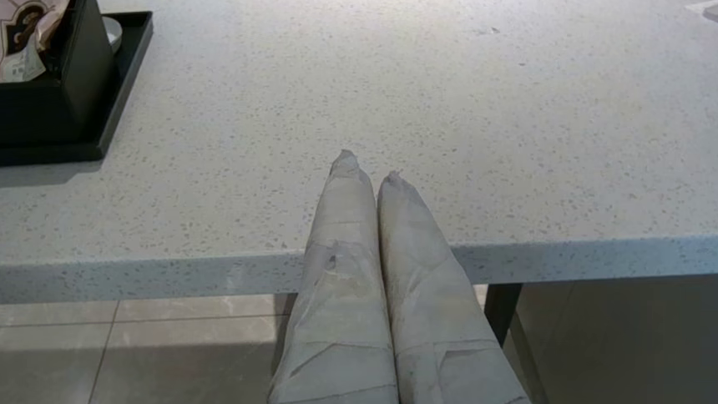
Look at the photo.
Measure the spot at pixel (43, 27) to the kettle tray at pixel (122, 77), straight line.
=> 0.077 metres.
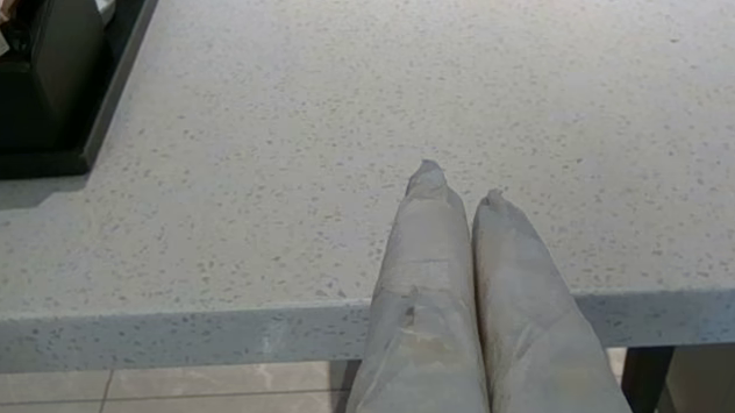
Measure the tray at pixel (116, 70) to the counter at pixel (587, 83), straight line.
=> 0.267 metres.
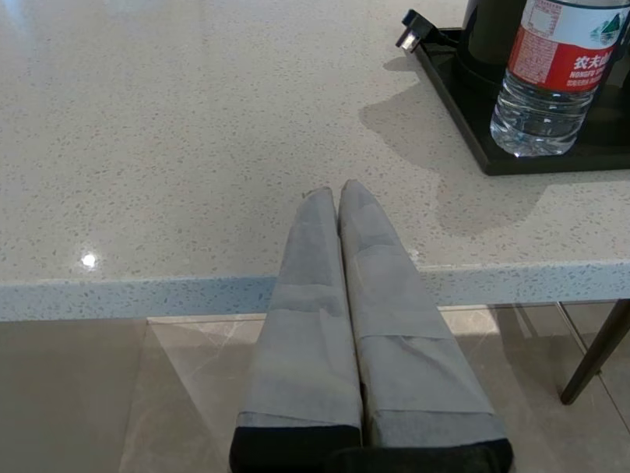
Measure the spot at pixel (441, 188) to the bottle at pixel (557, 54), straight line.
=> 0.116 metres.
